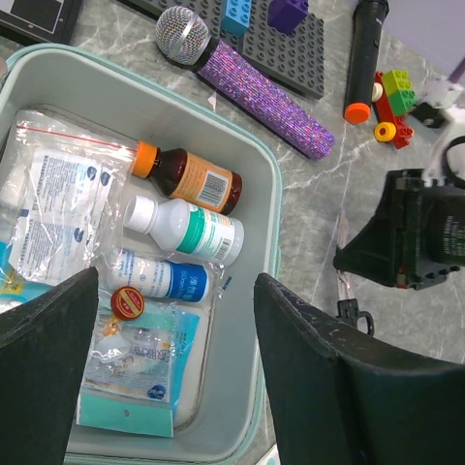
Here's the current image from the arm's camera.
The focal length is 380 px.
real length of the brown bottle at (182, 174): 0.098 m
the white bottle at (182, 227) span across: 0.040 m
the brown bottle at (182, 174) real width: 0.038 m
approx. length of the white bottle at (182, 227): 0.103 m
